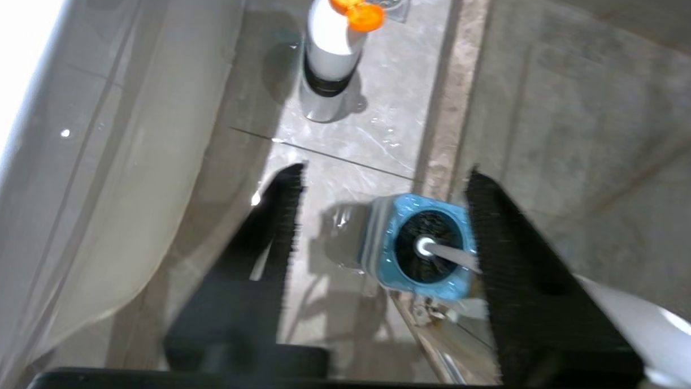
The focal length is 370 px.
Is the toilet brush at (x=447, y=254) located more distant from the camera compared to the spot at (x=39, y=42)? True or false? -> True.
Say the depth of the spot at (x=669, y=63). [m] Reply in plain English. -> Seen from the camera, the spot at (x=669, y=63) lies at a depth of 0.644 meters.
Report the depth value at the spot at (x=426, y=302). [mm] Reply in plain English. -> The camera is separated from the spot at (x=426, y=302) by 513 millimeters.
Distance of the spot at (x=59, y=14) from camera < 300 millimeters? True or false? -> True.
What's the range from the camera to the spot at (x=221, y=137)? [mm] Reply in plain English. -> From the viewpoint of this photo, the spot at (x=221, y=137) is 545 millimeters away.
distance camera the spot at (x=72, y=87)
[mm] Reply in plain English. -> The z-distance from the camera to the spot at (x=72, y=87) is 148 millimeters.
